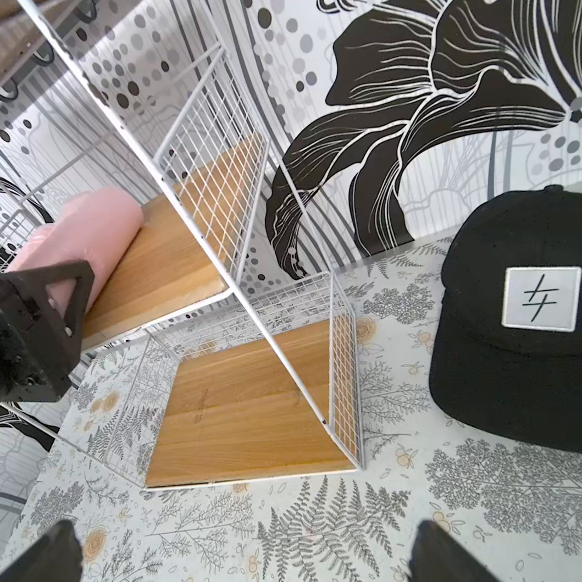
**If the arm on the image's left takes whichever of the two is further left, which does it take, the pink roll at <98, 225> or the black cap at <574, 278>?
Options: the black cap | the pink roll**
the pink roll

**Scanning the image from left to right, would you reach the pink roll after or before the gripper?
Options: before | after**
before

